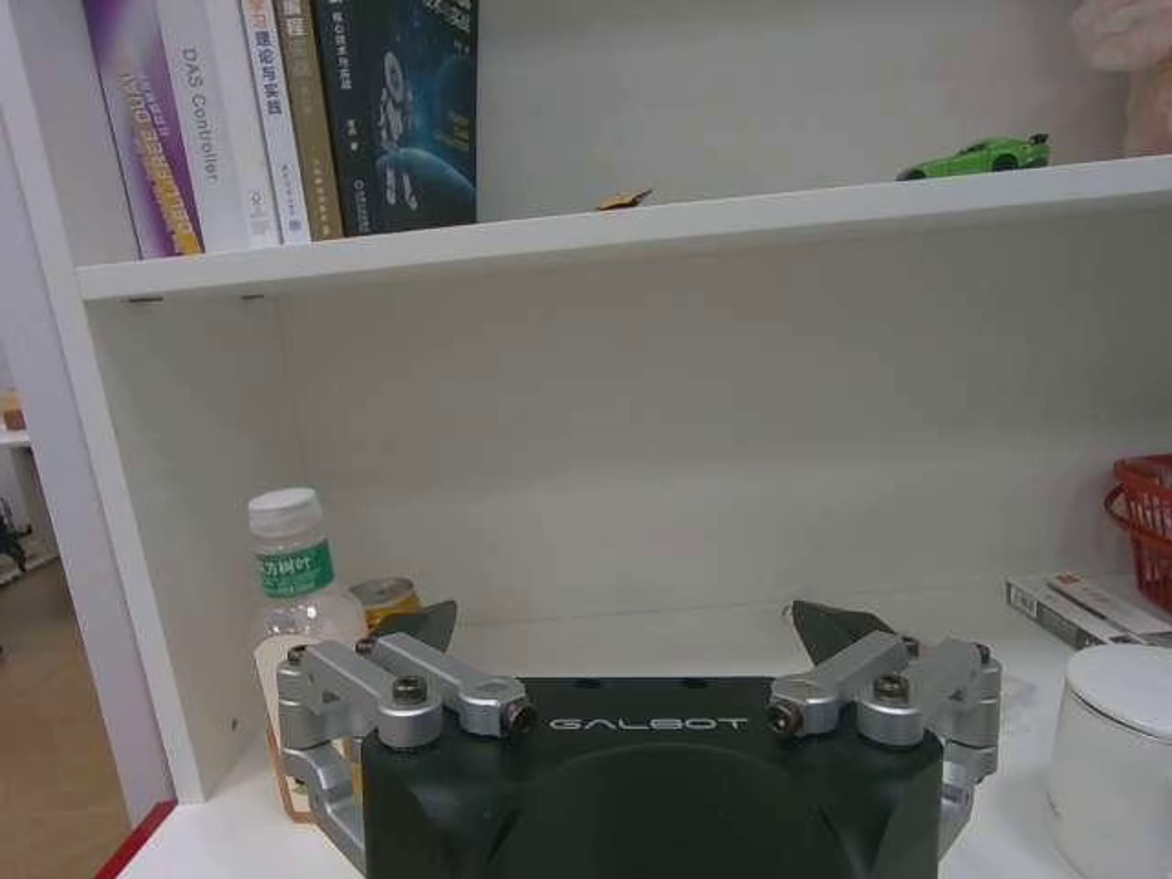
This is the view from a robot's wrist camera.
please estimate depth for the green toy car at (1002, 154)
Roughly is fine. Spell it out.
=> Forty-one centimetres.
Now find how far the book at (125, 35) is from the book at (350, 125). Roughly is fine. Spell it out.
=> Fourteen centimetres.
